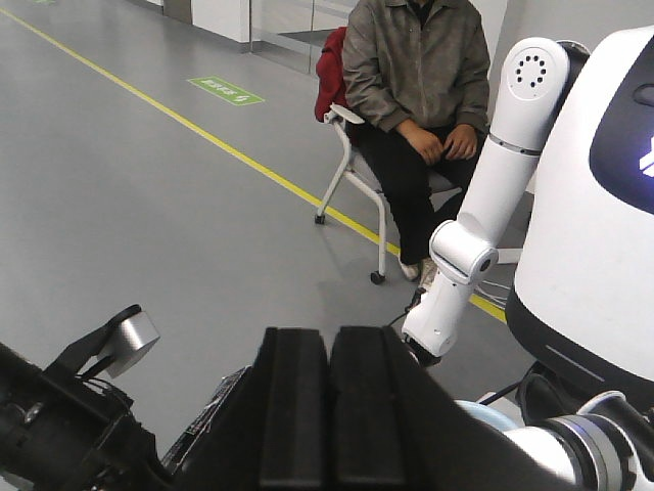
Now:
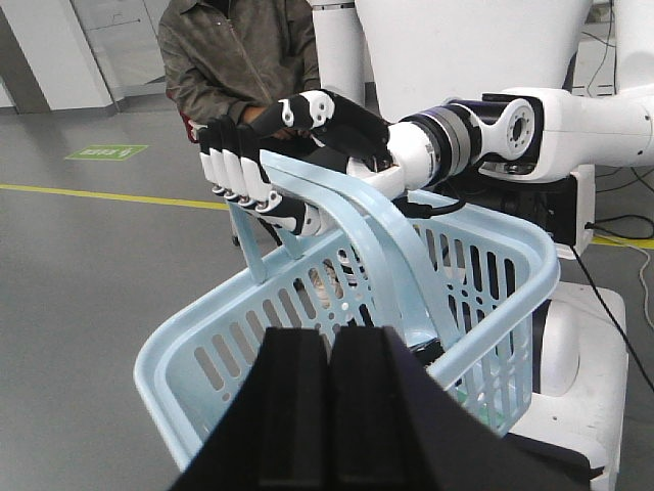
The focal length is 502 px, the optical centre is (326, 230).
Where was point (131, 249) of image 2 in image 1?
[213, 204]
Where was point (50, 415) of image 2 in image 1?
hidden
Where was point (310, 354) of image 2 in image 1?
on the gripper
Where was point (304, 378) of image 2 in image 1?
on the gripper
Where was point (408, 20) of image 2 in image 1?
[594, 228]
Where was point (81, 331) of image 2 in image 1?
[141, 271]
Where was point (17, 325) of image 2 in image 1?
[90, 238]
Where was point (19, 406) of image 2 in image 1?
[64, 323]
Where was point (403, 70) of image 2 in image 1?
[563, 266]
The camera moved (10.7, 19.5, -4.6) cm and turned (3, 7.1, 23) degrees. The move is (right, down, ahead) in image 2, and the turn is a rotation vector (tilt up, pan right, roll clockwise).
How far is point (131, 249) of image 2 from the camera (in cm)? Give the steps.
Match in image 1: (213, 204)
Lens distortion: small
Corrected for the turn = (213, 204) rotated by (-3, -7.1, -23) degrees = (151, 290)
Shift in y = 290 - 249 = 41 px
Pixels from centre = 290 - 230 = 60 px
Depth = (focal length * move down - pixels from centre * move ahead) / shift = (502 * 19.5 - 60 * (-4.6)) / 41 = (9789 - (-276)) / 41 = 10065 / 41 = 245.5 cm
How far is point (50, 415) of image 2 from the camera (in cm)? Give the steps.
Match in image 1: hidden, so can't triangulate
Depth ~ 154.0 cm
